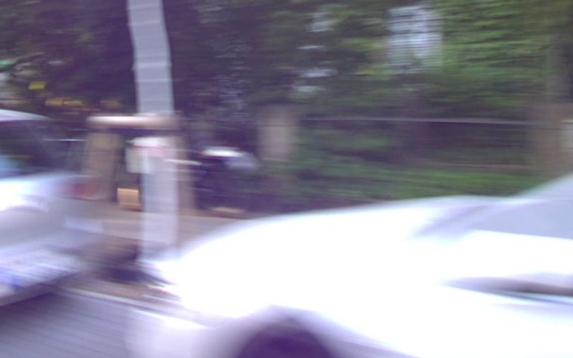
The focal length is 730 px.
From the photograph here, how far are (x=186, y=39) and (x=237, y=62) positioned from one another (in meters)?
0.72

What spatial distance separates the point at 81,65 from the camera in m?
10.4

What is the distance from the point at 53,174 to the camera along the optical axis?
457 cm

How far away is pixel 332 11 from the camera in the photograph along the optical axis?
9.27 metres

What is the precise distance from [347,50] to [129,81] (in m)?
3.31

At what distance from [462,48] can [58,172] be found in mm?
10905

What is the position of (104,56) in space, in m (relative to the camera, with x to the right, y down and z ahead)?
(-3.02, -1.97, 11.87)

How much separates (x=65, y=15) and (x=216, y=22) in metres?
2.05

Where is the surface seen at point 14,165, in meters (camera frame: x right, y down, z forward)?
(-1.65, -0.06, 4.29)

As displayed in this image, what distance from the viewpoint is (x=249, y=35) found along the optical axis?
8889 millimetres

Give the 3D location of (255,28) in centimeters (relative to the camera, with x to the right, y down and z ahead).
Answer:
(-37, -174, 873)

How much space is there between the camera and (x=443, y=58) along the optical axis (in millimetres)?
13808

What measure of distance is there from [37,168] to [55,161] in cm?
20

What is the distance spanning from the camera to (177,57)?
31.2ft

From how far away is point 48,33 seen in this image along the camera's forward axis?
33.9 ft

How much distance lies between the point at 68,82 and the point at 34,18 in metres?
1.05

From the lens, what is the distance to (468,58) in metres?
14.3

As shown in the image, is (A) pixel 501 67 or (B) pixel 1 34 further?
(A) pixel 501 67

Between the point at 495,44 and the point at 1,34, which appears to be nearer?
the point at 1,34

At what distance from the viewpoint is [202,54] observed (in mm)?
9343
